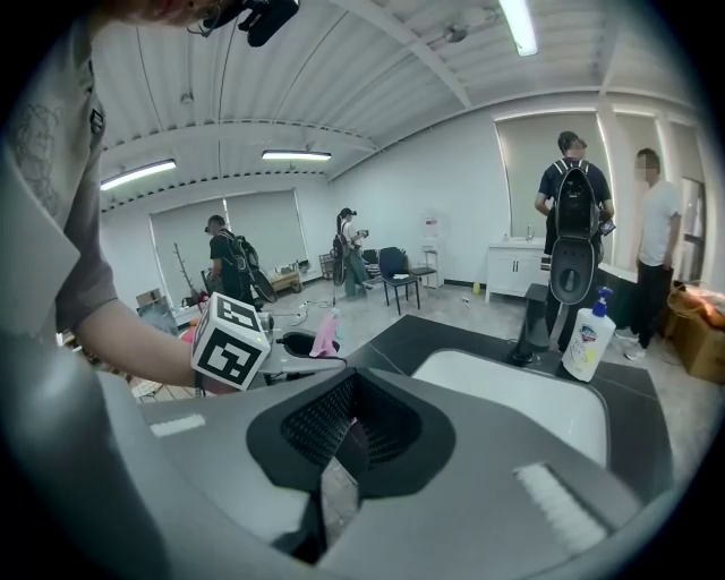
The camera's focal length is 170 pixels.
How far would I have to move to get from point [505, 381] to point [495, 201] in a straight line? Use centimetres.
257.6 cm

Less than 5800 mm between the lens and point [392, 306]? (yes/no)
yes

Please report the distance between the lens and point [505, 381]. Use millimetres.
272 mm

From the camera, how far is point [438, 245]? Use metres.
2.569 m

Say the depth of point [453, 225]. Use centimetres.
239.4 cm

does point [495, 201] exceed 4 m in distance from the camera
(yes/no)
no

